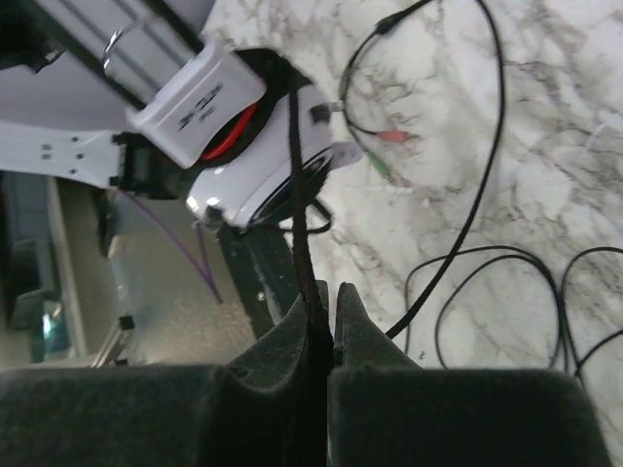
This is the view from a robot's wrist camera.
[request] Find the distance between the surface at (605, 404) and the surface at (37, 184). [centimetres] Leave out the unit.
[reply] 275.0
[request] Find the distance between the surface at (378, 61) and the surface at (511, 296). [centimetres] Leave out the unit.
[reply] 24.7
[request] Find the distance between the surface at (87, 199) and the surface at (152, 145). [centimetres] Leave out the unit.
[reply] 288.1
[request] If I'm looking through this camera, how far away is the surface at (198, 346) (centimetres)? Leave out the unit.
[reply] 68.1
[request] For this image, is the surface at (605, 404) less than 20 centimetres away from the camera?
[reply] No
